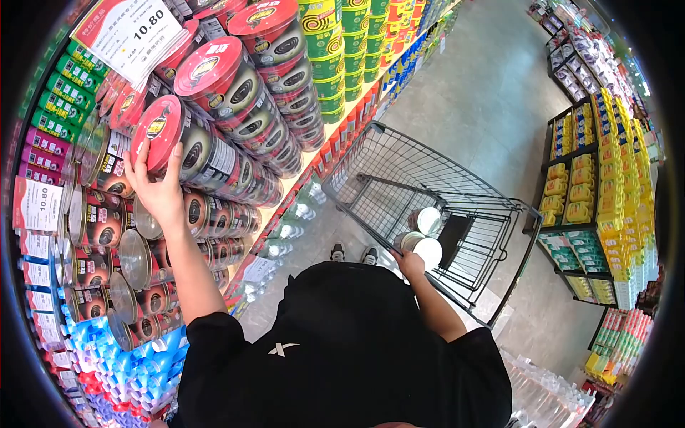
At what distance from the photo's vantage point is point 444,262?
83.9 centimetres

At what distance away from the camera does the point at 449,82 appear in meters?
1.527

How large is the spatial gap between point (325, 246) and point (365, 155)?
2.258ft

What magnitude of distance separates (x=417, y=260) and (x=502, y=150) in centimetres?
159.1

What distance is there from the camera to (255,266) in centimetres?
88.7

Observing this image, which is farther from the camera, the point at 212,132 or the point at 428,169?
the point at 428,169

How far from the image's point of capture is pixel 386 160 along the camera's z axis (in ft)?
3.471

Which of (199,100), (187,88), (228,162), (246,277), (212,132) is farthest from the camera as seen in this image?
(246,277)

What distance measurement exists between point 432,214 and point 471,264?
334 millimetres

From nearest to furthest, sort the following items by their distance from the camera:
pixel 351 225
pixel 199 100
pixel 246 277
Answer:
pixel 199 100
pixel 246 277
pixel 351 225

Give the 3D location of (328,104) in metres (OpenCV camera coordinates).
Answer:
(-0.027, -0.386, 0.698)

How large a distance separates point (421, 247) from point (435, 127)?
1.195 metres

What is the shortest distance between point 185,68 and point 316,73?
1.250 feet

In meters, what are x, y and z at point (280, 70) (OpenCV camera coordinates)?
(-0.118, -0.305, 0.378)

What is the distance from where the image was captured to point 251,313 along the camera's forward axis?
4.647 feet

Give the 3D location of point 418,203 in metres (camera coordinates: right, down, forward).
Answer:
(0.426, -0.056, 1.080)

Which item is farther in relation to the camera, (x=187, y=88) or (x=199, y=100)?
(x=199, y=100)

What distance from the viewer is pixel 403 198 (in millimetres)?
1083

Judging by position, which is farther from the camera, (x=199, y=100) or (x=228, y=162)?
(x=228, y=162)

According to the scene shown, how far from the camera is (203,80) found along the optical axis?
0.812 feet

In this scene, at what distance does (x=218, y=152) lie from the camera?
14.09 inches

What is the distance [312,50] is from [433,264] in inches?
35.13

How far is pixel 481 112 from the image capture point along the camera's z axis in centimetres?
148.7
